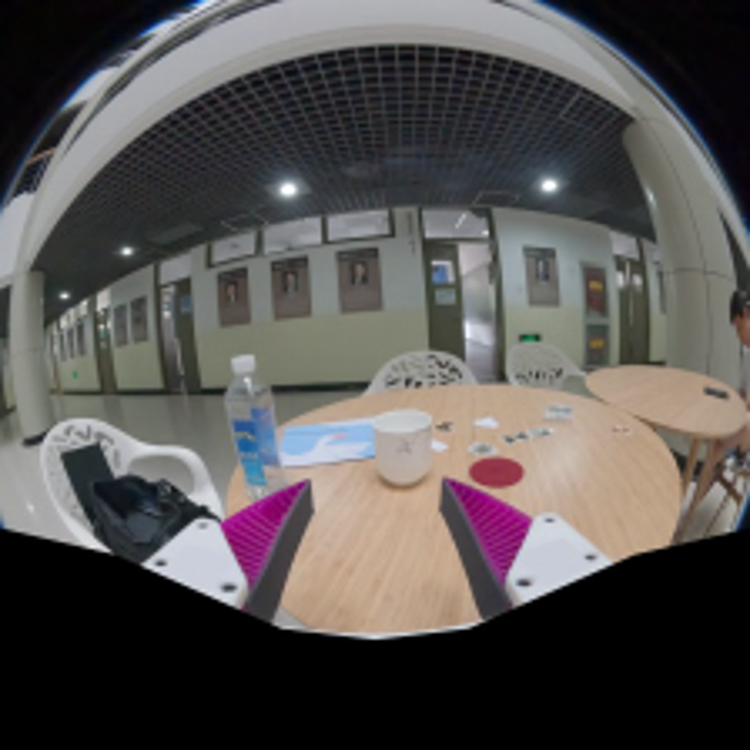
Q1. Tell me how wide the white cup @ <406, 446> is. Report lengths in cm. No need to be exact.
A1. 8 centimeters

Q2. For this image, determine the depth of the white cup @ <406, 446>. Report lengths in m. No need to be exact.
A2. 0.39 meters

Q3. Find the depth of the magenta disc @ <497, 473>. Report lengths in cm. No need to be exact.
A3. 42 centimeters

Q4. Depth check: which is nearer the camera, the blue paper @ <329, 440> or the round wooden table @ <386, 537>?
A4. The round wooden table

